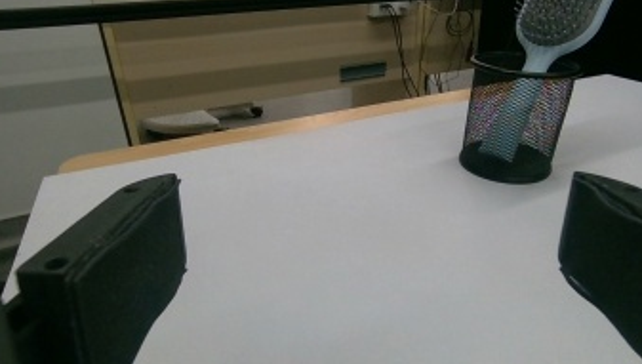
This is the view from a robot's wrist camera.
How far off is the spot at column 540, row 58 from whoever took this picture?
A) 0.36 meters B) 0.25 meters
A
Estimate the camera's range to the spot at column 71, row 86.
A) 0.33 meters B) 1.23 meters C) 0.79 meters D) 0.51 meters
B
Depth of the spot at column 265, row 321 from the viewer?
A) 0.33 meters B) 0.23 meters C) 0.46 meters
B
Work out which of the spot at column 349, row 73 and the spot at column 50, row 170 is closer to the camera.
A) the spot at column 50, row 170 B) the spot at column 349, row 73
A
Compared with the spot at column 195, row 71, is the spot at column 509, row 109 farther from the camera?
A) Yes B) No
B
